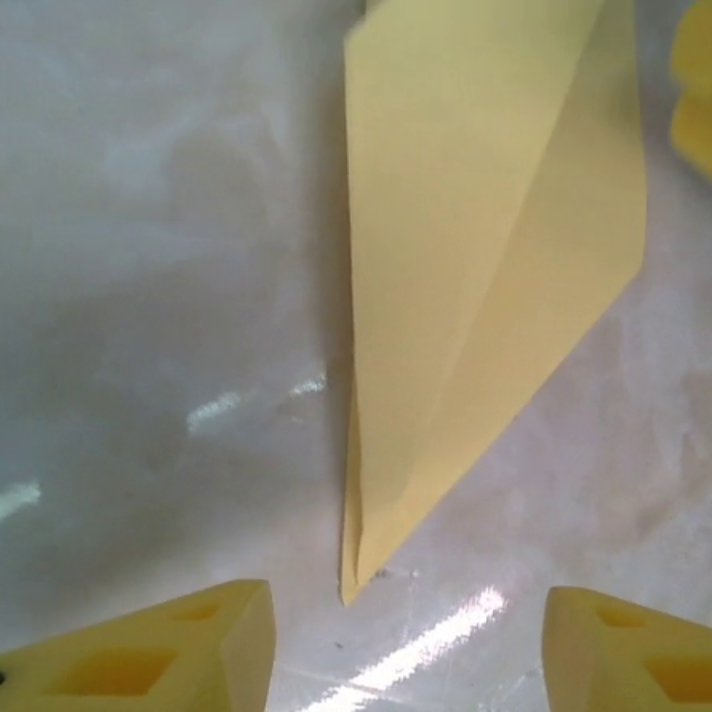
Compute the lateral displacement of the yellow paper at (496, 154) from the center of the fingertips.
2.4 centimeters right

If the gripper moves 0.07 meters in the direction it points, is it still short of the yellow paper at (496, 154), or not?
yes

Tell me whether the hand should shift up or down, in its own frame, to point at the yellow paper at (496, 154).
up

